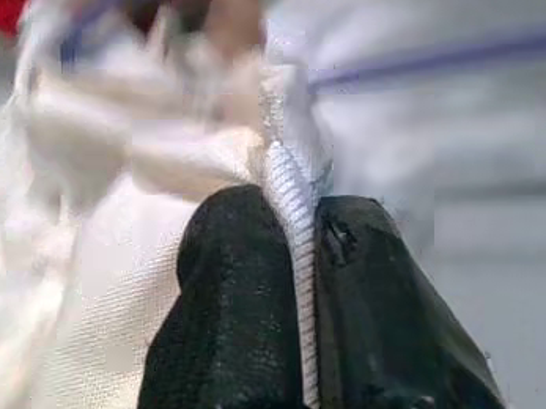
(1) Range to the white garment at (140, 202)? Round it.
Solution: 12 centimeters.
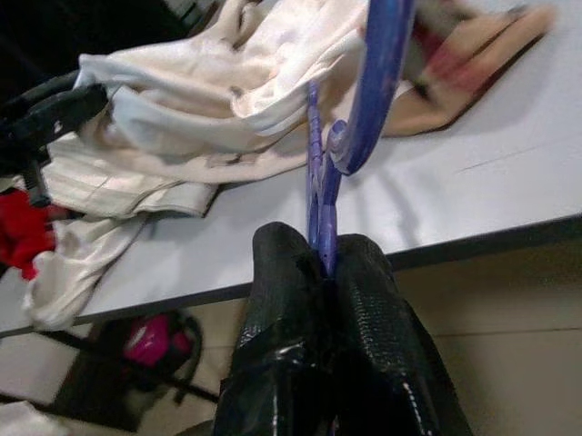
(2) Range to the surface at (309, 294)? Round it.
Solution: 7 centimeters.
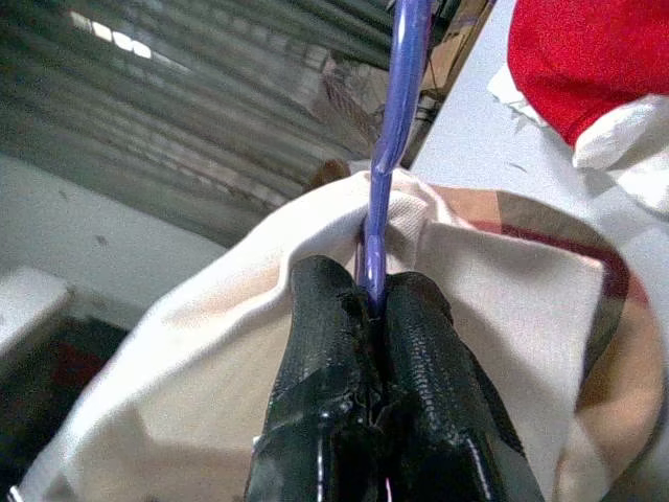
(3) Range to the surface at (456, 255)? Round it.
Solution: 13 centimeters.
